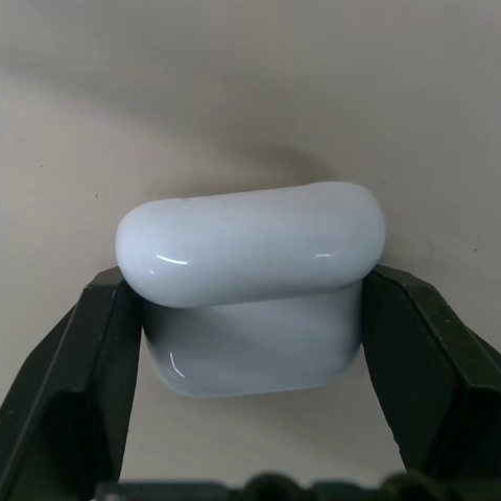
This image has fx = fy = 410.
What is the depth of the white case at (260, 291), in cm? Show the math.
True size ≈ 4.5 cm
Opposite edges: (143, 304), (362, 280)
Apparent size = √((362 − 143)² + (304 − 280)²) = 220 px
Depth = focal length × true size ÷ apparent size = 410 × 4.5 ÷ 220 = 8.4 cm
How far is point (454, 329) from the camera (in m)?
0.07
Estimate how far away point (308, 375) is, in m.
0.09
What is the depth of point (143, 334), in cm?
10.1
